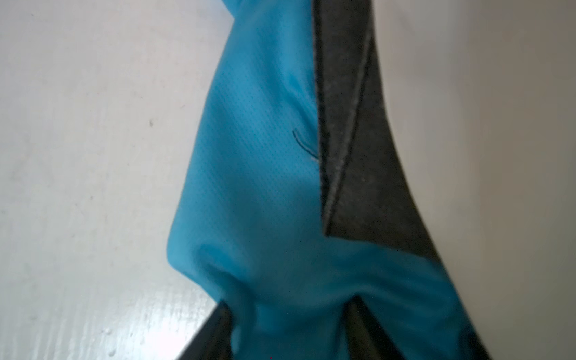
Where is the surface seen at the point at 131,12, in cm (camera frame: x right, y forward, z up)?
(-7.8, 11.3, 7.8)

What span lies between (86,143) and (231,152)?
0.077 meters

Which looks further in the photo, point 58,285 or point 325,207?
point 58,285

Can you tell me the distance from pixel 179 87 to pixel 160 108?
0.043 ft

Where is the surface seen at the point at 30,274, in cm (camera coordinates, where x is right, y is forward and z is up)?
(-12.0, 10.9, -4.1)

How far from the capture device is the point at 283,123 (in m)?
0.090

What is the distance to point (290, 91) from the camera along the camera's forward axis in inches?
3.52

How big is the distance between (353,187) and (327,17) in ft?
0.189

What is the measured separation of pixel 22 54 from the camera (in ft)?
0.377

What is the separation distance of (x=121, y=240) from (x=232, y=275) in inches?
2.37

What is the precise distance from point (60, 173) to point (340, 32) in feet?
0.455

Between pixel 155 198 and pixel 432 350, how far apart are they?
0.128 metres

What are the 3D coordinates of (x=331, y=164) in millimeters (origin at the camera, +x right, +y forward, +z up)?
(15, 79, 5)

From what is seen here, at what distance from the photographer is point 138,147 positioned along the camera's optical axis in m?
0.109

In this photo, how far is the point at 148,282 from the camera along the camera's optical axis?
4.15 inches

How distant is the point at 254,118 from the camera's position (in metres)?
0.091

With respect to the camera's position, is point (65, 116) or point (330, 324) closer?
point (330, 324)

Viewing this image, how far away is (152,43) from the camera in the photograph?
112mm

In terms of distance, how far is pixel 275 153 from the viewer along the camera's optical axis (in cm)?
9.1

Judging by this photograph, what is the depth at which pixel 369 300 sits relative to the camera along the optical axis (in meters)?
0.088

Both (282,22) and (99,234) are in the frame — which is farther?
(99,234)
